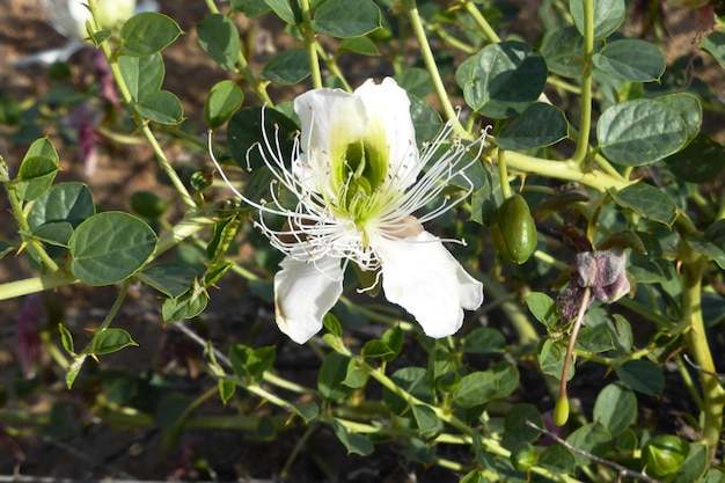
Not the pixel distance, the real one: how far is the green stem located at x=564, y=172 from the dried purple bud located at x=603, y=273? A rough figure will do.
Approximately 3 cm.
How far away does the green leaf located at x=503, y=79 sit from the point where this was shot? A rough figure will do.
Approximately 32 cm.
Taking depth into account, what's the distance between the white petal located at x=394, y=125 and the green leaf located at x=503, y=79? A rough figure will do.
Approximately 3 cm.
